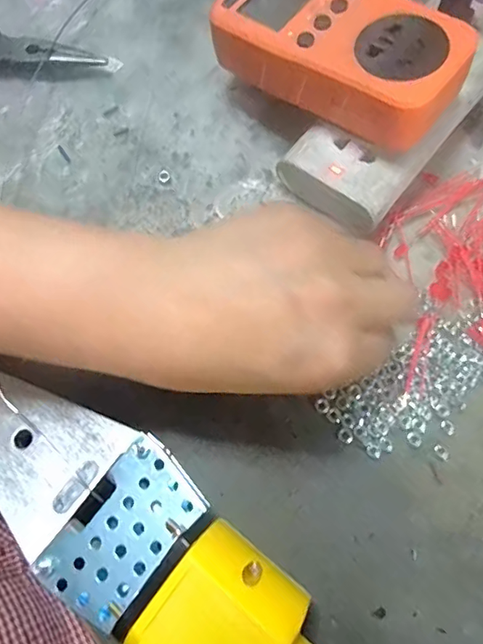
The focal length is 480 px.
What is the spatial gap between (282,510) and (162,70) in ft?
0.88

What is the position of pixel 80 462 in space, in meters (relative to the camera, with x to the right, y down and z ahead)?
(-0.072, 0.063, 0.215)

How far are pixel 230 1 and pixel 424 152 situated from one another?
0.422ft

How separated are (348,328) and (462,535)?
0.14 meters

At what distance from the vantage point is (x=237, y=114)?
291 mm

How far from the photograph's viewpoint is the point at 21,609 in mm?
305

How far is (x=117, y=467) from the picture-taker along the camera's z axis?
211 mm

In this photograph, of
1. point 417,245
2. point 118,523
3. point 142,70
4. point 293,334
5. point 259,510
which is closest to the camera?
point 293,334

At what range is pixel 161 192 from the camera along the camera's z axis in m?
0.28

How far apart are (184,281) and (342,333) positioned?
0.06 meters

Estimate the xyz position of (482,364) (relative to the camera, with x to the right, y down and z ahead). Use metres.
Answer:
(0.123, 0.021, 0.246)

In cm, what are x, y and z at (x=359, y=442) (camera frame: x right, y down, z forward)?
(5.8, 5.9, 23.6)

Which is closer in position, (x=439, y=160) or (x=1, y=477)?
(x=1, y=477)

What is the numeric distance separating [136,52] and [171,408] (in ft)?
0.74

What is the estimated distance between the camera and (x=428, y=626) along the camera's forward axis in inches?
8.49

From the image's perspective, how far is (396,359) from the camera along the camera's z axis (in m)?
0.25

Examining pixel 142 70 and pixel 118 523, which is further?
pixel 142 70

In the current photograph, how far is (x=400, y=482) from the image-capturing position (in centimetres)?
23.3

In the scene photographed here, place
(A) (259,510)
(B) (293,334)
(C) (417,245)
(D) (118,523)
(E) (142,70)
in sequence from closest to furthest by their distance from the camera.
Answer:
(B) (293,334), (D) (118,523), (A) (259,510), (C) (417,245), (E) (142,70)

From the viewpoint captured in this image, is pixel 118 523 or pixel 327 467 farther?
pixel 327 467

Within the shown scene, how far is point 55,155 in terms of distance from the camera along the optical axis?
0.28m

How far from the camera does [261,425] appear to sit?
241 mm

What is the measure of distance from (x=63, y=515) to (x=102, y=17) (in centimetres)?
30.3
